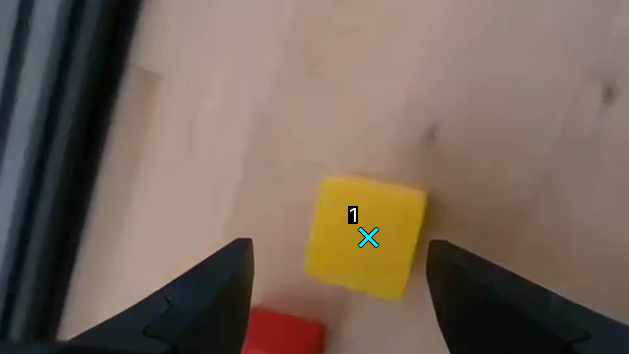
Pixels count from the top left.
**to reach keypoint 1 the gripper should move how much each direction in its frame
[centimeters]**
Right: 0.6 cm, then up: 0.6 cm, then forward: 0.3 cm

